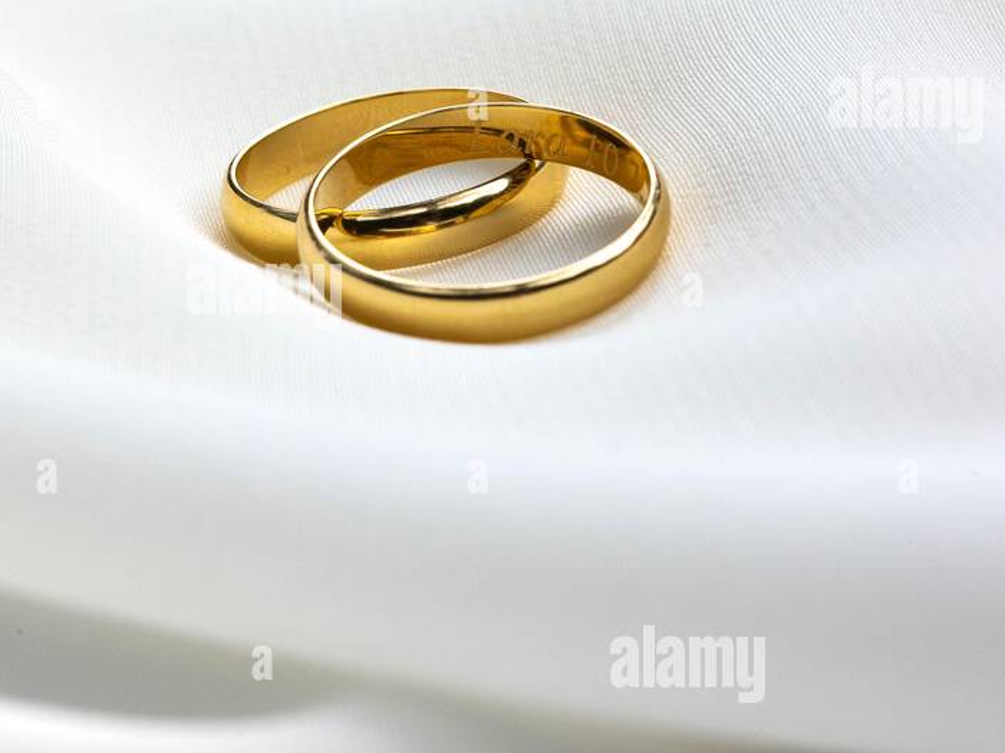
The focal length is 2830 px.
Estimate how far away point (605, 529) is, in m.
0.138
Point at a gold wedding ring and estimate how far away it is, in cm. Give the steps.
Pixel: (480, 299)
Opposite edges: (296, 238), (669, 208)
Span in the image = √((669 − 296)² + (238 − 208)²) = 374 px
Physical span ≈ 2.1 cm
Depth = focal length × physical span ÷ span in the image = 2830 × 2.1 ÷ 374 = 15.9 cm
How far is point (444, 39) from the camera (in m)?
0.179
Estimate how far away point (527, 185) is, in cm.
16.8
